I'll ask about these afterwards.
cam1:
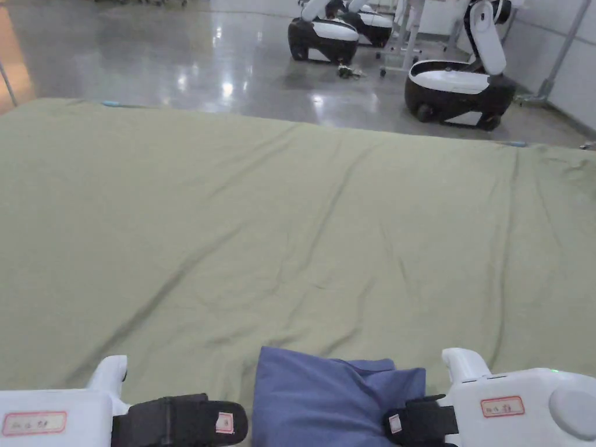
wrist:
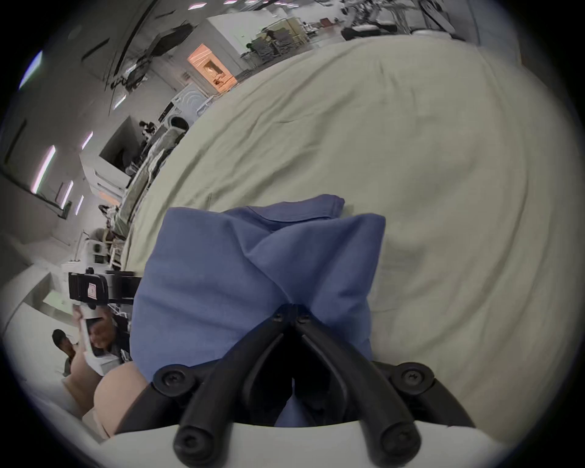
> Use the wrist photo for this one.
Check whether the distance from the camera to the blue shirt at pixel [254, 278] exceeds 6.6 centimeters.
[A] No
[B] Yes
[B] Yes
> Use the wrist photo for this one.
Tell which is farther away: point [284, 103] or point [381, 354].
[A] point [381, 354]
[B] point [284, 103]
[B] point [284, 103]
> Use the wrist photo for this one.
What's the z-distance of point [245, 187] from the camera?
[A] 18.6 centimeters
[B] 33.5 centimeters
[A] 18.6 centimeters
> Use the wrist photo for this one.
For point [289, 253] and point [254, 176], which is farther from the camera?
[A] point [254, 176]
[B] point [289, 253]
[A] point [254, 176]
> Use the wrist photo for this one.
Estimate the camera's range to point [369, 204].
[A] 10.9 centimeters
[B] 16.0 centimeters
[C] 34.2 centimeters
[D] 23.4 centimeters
[A] 10.9 centimeters
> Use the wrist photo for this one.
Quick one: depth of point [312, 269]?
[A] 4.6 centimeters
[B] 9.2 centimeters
[B] 9.2 centimeters
